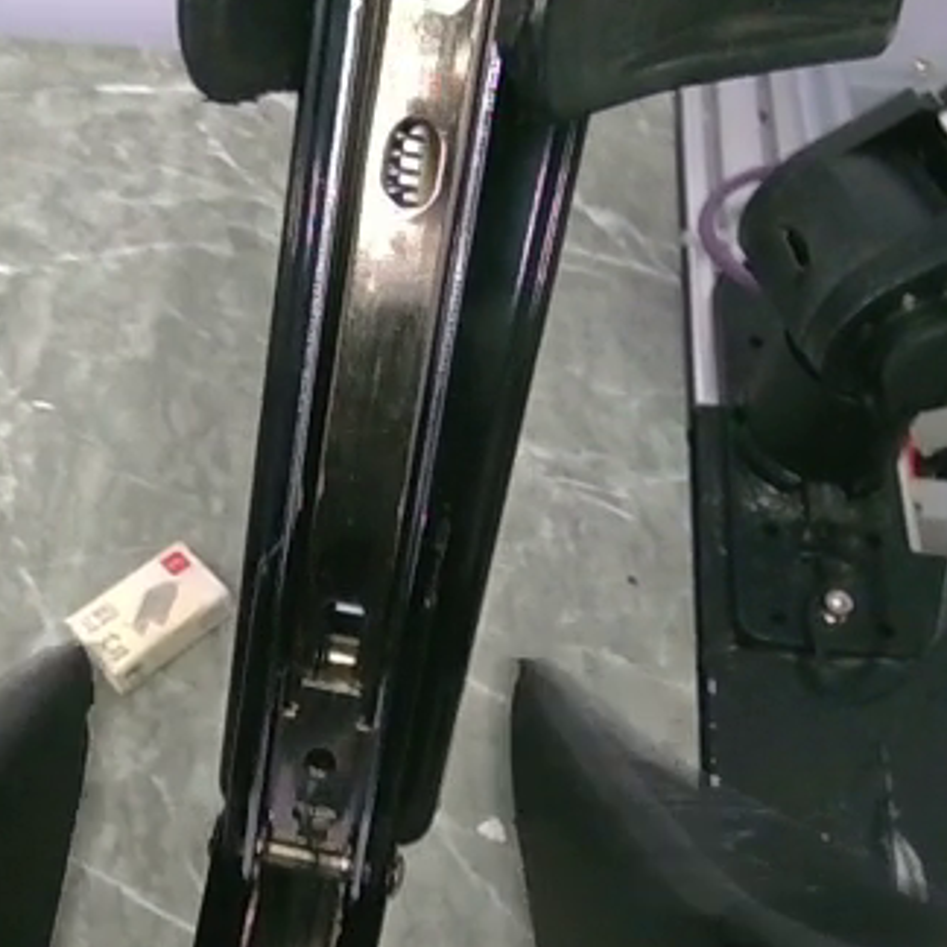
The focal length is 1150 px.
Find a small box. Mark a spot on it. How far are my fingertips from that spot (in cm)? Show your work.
Where the fingertips would meet: pixel (298, 684), depth ≈ 14.9 cm
Small box: pixel (135, 626), depth ≈ 42.3 cm
Ahead = object depth - fingertip depth = 42.3 - 14.9 = 27.4 cm
Right of the fingertips ≈ -7.1 cm
Down from the fingertips ≈ 1.1 cm
Total distance = √(ahead² + right² + down²) = √(27.4² + (-7.1)² + 1.1²) = 28.3 cm
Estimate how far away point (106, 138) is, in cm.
59.8
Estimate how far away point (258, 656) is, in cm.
14.1
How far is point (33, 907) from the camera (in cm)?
12.0
